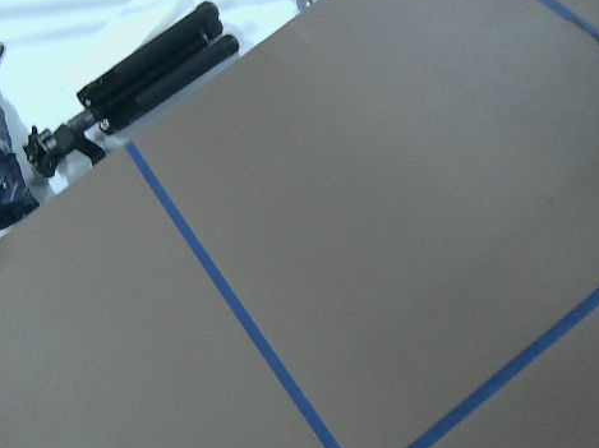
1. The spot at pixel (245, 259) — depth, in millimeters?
522 mm
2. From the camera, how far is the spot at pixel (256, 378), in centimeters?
47.7 cm
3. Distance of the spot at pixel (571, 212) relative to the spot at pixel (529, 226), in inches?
1.4 in
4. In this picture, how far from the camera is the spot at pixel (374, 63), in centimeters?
57.6 cm
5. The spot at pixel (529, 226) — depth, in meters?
0.476 m
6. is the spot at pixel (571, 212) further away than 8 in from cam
yes
